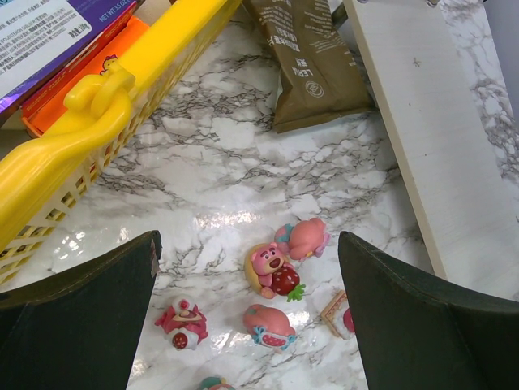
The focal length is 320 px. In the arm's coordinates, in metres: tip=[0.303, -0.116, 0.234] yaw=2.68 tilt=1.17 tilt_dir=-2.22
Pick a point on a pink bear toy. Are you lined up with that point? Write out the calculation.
Pink bear toy: at (305, 240)
Going straight down, the gripper lands at: (174, 262)
Gap right in the image: about 0.132 m
Gap up in the image: about 0.025 m
Image right, in the arm's axes = (cos(yaw), sin(yaw)) = (cos(2.68), sin(2.68)) = (-0.895, 0.445)
Image up, in the arm's axes = (-sin(yaw), cos(yaw)) = (-0.445, -0.895)
Move = gap right * image right + gap up * image up = 0.132 * (-0.895, 0.445) + 0.025 * (-0.445, -0.895) = (-0.129, 0.036) m
New position = tip + move = (0.303, -0.116) + (-0.129, 0.036) = (0.174, -0.080) m
Distance to move = sqrt((-0.129)^2 + 0.036^2) = 0.134 m
Lined up (within 0.02 m)? 0.134 >= 0.02, so no
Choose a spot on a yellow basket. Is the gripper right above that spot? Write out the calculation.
Yellow basket: at (45, 175)
Going straight down, the gripper lands at: (174, 262)
Gap right in the image: about -0.080 m
Gap up in the image: about 0.014 m
Image right, in the arm's axes = (cos(yaw), sin(yaw)) = (cos(2.68), sin(2.68)) = (-0.895, 0.445)
Image up, in the arm's axes = (-sin(yaw), cos(yaw)) = (-0.445, -0.895)
Move = gap right * image right + gap up * image up = -0.080 * (-0.895, 0.445) + 0.014 * (-0.445, -0.895) = (0.065, -0.048) m
New position = tip + move = (0.303, -0.116) + (0.065, -0.048) = (0.368, -0.164) m
Distance to move = sqrt(0.065^2 + (-0.048)^2) = 0.081 m
Lined up (within 0.02 m)? 0.081 >= 0.02, so no
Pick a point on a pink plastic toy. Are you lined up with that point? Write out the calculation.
Pink plastic toy: at (184, 324)
Going straight down, the gripper lands at: (174, 262)
Gap right in the image: about 0.004 m
Gap up in the image: about -0.057 m
Image right, in the arm's axes = (cos(yaw), sin(yaw)) = (cos(2.68), sin(2.68)) = (-0.895, 0.445)
Image up, in the arm's axes = (-sin(yaw), cos(yaw)) = (-0.445, -0.895)
Move = gap right * image right + gap up * image up = 0.004 * (-0.895, 0.445) + (-0.057) * (-0.445, -0.895) = (0.022, 0.053) m
New position = tip + move = (0.303, -0.116) + (0.022, 0.053) = (0.325, -0.063) m
Distance to move = sqrt(0.022^2 + 0.053^2) = 0.057 m
Lined up (within 0.02 m)? 0.057 >= 0.02, so no
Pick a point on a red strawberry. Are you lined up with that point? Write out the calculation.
Red strawberry: at (285, 278)
Going straight down, the gripper lands at: (174, 262)
Gap right in the image: about 0.109 m
Gap up in the image: about -0.016 m
Image right, in the arm's axes = (cos(yaw), sin(yaw)) = (cos(2.68), sin(2.68)) = (-0.895, 0.445)
Image up, in the arm's axes = (-sin(yaw), cos(yaw)) = (-0.445, -0.895)
Move = gap right * image right + gap up * image up = 0.109 * (-0.895, 0.445) + (-0.016) * (-0.445, -0.895) = (-0.090, 0.063) m
New position = tip + move = (0.303, -0.116) + (-0.090, 0.063) = (0.213, -0.053) m
Distance to move = sqrt((-0.090)^2 + 0.063^2) = 0.110 m
Lined up (within 0.02 m)? 0.110 >= 0.02, so no
